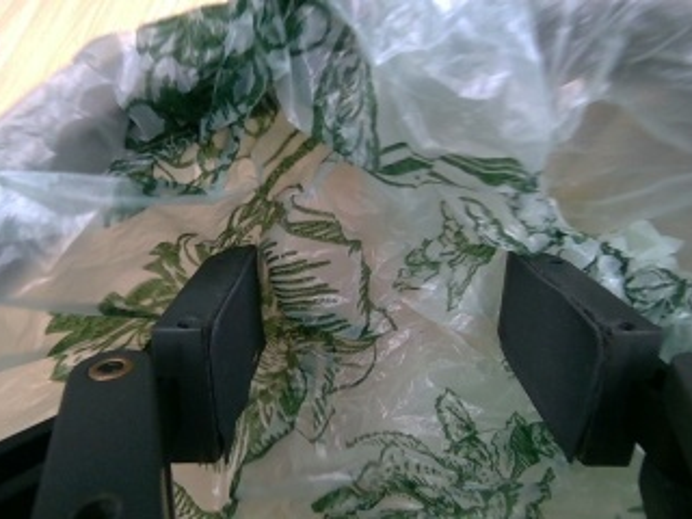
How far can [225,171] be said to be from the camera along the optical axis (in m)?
0.091

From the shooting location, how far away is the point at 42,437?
0.062m

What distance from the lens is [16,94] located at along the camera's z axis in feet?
1.240

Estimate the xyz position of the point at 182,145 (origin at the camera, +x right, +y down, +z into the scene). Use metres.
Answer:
(-0.032, -0.022, 0.091)

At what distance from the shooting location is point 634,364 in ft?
0.233

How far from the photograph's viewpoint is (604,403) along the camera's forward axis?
0.240ft

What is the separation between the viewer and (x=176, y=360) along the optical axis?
0.072 meters

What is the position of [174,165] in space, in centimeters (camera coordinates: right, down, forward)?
(-3.4, -1.8, 9.1)

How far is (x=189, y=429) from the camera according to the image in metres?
0.074

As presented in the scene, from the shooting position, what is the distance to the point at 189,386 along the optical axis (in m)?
0.073

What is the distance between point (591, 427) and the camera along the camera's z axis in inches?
2.91
